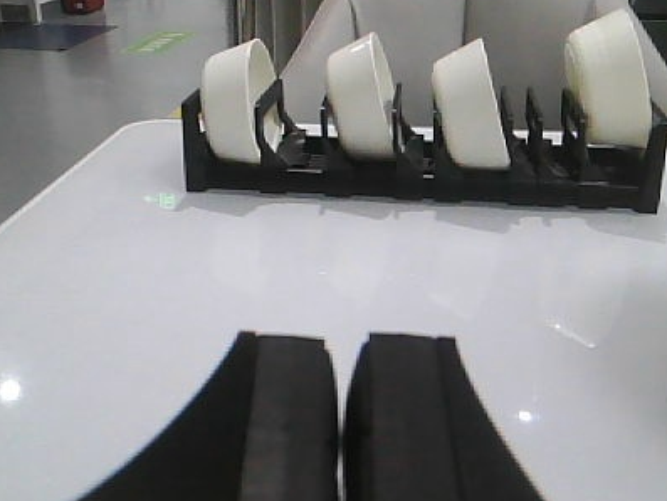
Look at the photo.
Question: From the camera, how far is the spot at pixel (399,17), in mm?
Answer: around 1033 millimeters

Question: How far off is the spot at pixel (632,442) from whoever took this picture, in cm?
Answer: around 41.5 centimeters

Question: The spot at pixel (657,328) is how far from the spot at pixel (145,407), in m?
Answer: around 0.313 meters

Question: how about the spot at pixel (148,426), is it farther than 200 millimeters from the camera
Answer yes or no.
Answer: yes

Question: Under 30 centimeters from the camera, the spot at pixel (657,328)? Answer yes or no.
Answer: no

